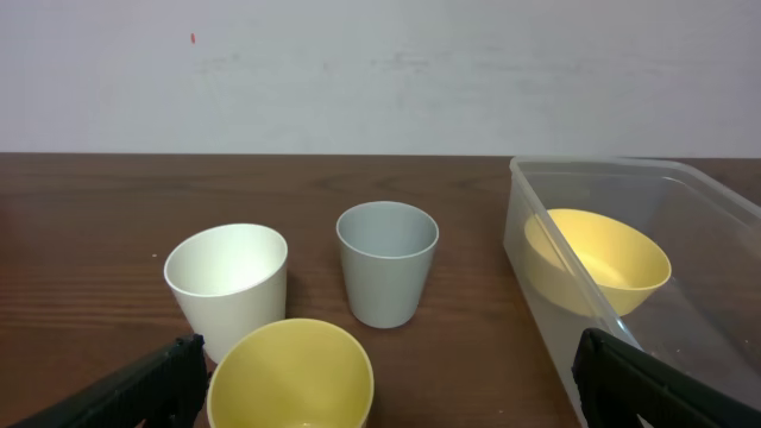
- sideways move to the container @ (693,325): 0.268 m right.
- sideways move to the white cup @ (226,266): 0.119 m left.
- sideways move to the yellow bowl @ (624,260): 0.224 m right.
- sideways move to the yellow cup @ (291,379): 0.053 m left.
- in-hand camera vertical offset from the gripper axis to the yellow cup @ (291,379): 0.115 m down.
- fingertips to the container @ (693,325) along approach axis: 0.184 m.
